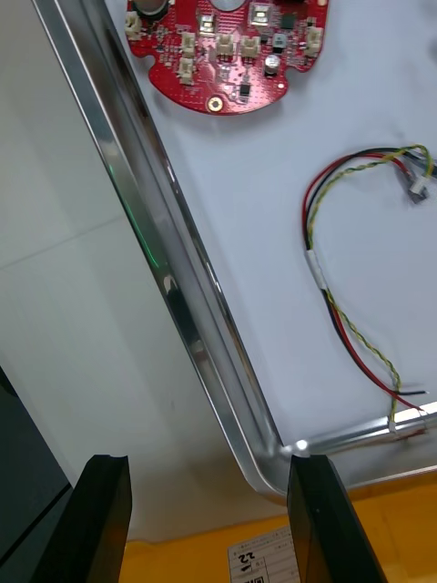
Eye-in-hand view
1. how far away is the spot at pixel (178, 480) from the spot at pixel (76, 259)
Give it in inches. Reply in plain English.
The 3D distance between the spot at pixel (76, 259) and the spot at pixel (178, 480) comes to 6.7 in.
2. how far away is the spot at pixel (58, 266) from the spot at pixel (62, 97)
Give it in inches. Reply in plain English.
The 3D distance between the spot at pixel (62, 97) and the spot at pixel (58, 266) comes to 3.7 in.
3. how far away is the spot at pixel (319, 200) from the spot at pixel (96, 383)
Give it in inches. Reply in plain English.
The 3D distance between the spot at pixel (96, 383) and the spot at pixel (319, 200) comes to 7.1 in.
